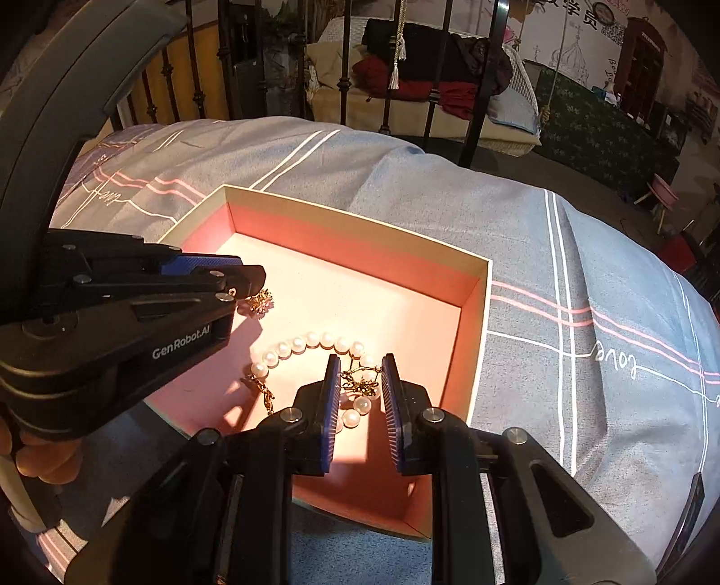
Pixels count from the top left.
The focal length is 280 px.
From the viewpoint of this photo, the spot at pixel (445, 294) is 18cm away.
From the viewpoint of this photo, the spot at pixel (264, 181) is 26cm away.
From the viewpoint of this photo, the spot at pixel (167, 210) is 22cm away.
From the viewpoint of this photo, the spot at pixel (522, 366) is 16cm away.
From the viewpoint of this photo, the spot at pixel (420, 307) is 19cm away.
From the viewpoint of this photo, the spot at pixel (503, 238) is 23cm away.
